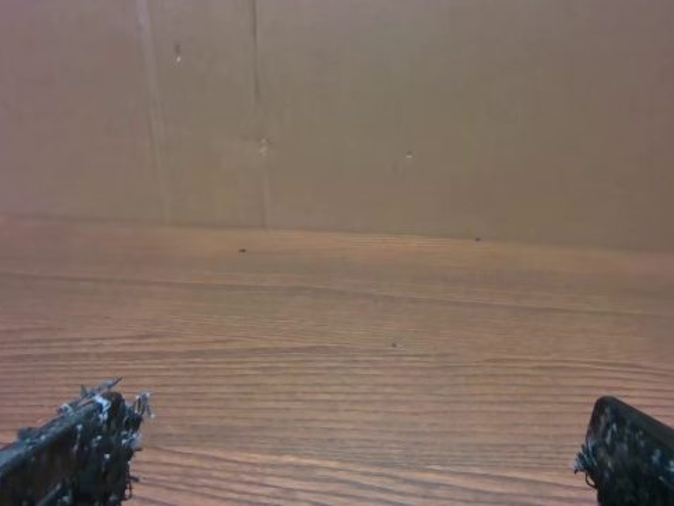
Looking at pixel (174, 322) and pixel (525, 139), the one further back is pixel (525, 139).
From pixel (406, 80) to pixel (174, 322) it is 15.0 inches.
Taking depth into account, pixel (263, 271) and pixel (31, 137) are 15.3 inches apart.
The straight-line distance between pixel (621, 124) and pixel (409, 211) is 11.2 inches.
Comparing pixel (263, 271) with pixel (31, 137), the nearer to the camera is pixel (263, 271).
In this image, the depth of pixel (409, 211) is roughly 24.3 inches.
